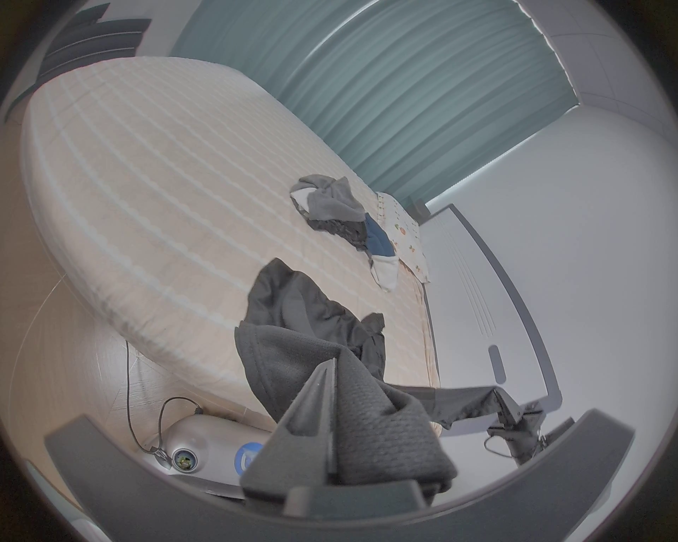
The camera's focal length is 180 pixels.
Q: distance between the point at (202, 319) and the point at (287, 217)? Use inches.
About 13.4 inches.

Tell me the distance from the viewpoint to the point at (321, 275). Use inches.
Depth: 18.7 inches.

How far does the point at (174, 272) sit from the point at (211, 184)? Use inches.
That's roughly 9.1 inches.

